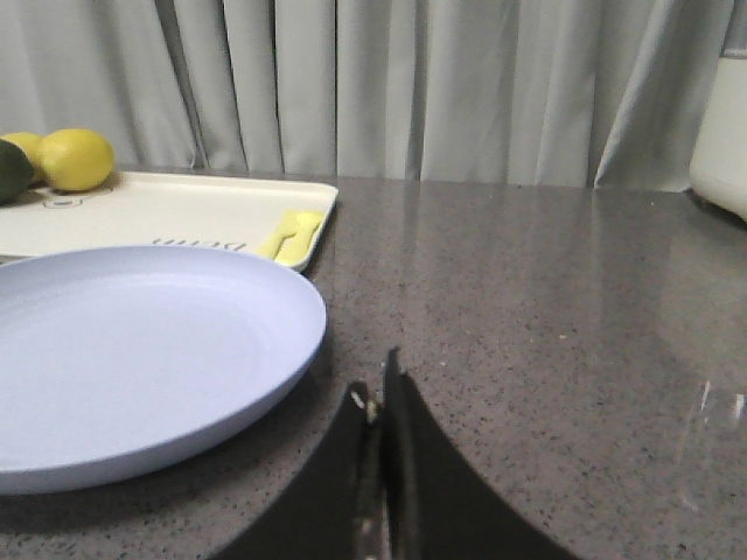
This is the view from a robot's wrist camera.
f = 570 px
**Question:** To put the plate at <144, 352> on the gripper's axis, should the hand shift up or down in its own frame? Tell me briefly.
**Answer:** Move down.

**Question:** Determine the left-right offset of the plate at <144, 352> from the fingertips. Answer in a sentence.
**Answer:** Relative to the jaws, the side-to-side position of the plate at <144, 352> is 13.0 centimetres left.

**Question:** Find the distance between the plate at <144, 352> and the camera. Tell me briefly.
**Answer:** The depth of the plate at <144, 352> is 32.2 centimetres.

